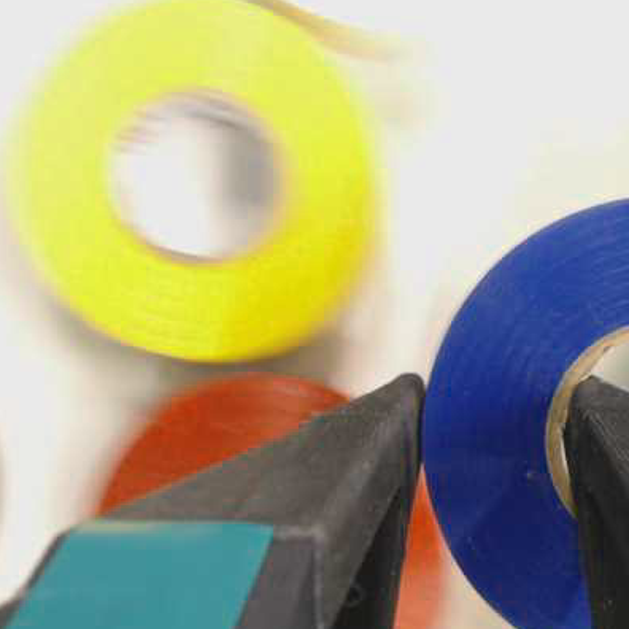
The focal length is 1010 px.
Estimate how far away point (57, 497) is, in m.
0.222
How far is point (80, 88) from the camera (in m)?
0.206
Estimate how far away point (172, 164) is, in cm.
20.8
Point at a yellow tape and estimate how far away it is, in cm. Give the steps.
Position in the image: (248, 307)
Edges: (81, 43), (317, 326)
Apparent size = √((317 − 81)² + (326 − 43)²) = 368 px
Actual size ≈ 7.5 cm
Distance from the camera = focal length × actual size ÷ apparent size = 1010 × 7.5 ÷ 368 = 20.6 cm
